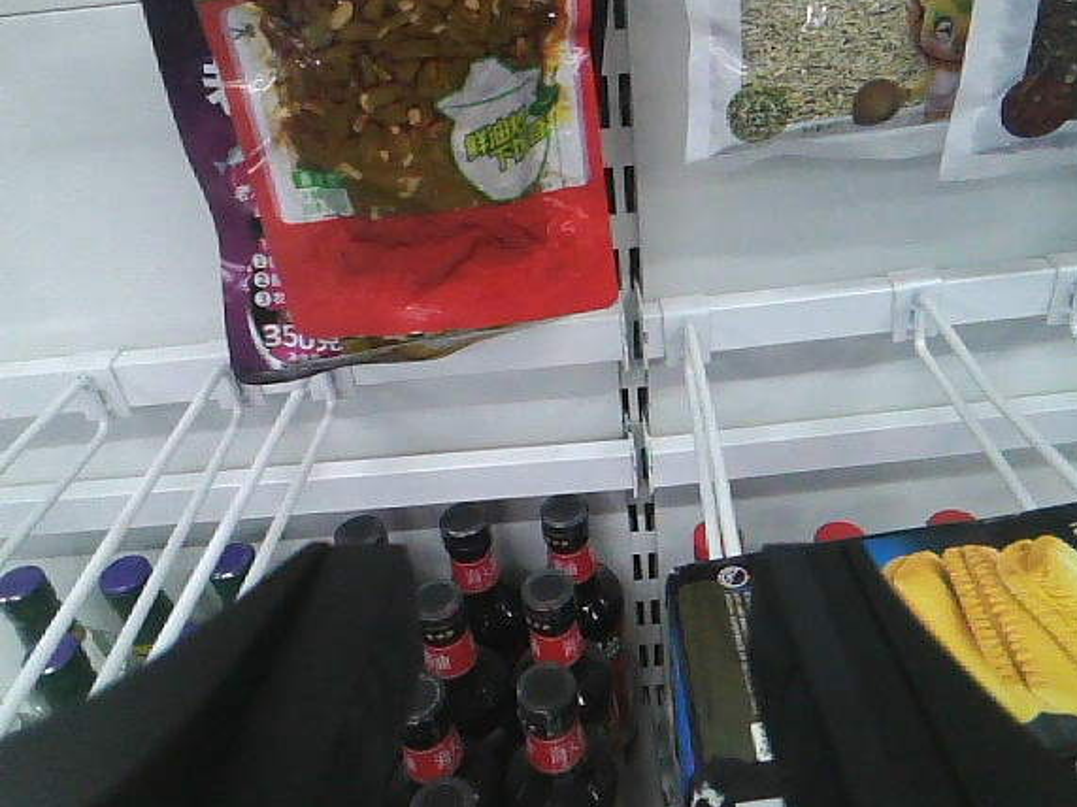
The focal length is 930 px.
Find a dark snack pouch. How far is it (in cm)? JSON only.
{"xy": [408, 91], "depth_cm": 35.6}
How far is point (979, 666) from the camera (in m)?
0.24
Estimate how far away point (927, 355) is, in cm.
50.7
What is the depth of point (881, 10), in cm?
38.5
